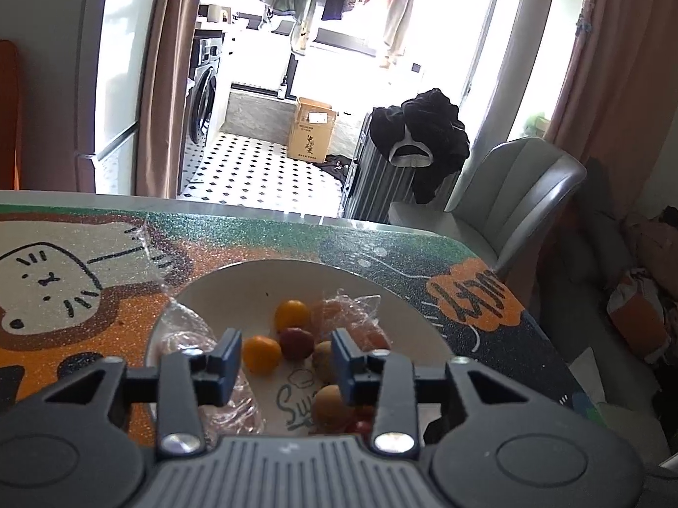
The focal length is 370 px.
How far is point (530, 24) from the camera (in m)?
1.039
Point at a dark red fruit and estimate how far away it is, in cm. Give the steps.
Position in the image: (296, 342)
Opposite edges: (281, 349), (314, 338)
Size in pixels = √((314 - 281)² + (349 - 338)²) = 35 px
Physical size ≈ 2.3 cm
Depth = focal length · physical size / size in pixels = 370 · 2.3 / 35 = 24.3 cm
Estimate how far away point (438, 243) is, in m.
0.461
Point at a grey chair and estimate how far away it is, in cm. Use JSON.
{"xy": [518, 197], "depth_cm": 111.1}
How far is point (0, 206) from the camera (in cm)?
31.0
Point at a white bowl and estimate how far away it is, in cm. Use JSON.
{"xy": [224, 286], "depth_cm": 25.2}
